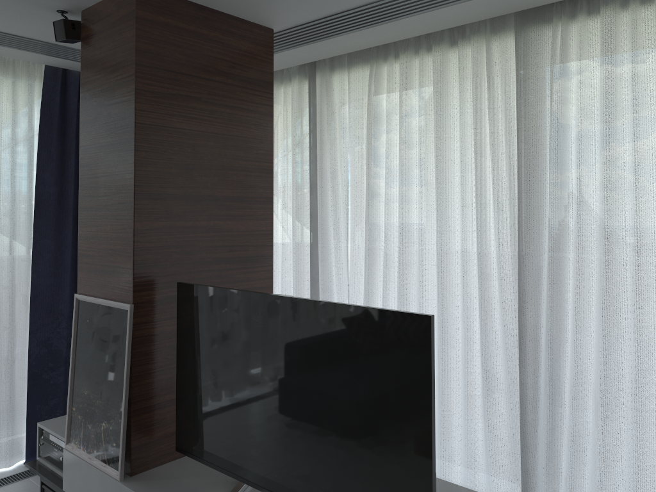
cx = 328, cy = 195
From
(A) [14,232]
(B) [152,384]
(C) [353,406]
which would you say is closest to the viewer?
(C) [353,406]

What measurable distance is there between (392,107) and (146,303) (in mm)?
1789

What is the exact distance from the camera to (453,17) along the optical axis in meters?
2.81

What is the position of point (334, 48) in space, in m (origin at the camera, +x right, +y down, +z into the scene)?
(0.04, -0.86, 3.33)

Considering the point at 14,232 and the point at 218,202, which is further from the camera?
the point at 14,232

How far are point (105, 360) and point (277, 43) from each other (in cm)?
188

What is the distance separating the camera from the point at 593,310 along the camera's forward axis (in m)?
2.58

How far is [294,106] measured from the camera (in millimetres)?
3820

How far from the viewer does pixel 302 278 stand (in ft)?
12.4

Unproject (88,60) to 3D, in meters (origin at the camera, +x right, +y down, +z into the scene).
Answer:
(-1.12, -0.63, 2.65)

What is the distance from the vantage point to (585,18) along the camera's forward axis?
8.57ft

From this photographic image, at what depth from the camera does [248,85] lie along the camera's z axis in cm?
284

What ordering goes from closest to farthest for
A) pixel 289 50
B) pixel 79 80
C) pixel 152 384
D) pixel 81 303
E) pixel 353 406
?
pixel 353 406 < pixel 152 384 < pixel 81 303 < pixel 289 50 < pixel 79 80

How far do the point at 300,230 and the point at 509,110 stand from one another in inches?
62.6

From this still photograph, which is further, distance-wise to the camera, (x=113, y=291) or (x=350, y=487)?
(x=113, y=291)

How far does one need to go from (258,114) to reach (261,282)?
851mm

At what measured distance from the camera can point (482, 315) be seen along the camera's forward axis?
288 centimetres

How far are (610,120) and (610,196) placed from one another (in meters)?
0.33

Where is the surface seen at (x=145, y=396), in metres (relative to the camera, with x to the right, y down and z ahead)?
(-0.77, 0.84, 2.37)

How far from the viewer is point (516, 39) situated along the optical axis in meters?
2.82

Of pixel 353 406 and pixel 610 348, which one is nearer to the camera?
pixel 353 406

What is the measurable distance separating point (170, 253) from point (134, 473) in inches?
35.7

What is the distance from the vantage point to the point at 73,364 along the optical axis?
262 centimetres
